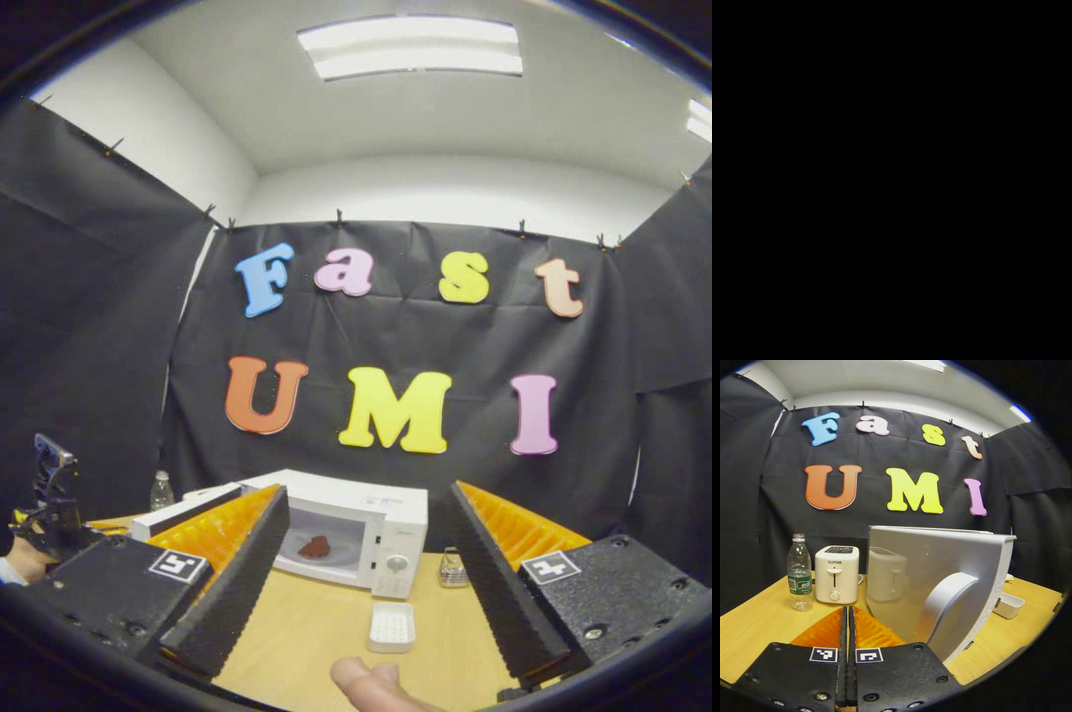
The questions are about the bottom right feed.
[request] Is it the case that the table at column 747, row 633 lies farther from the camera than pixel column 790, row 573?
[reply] no
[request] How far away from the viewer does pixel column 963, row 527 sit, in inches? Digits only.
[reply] 35.4
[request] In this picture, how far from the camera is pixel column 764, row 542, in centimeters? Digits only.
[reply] 56.8
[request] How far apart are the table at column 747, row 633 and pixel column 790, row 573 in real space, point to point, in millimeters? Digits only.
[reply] 191
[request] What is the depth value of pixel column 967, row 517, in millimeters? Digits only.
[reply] 905
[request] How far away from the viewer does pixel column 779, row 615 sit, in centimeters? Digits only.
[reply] 23.3
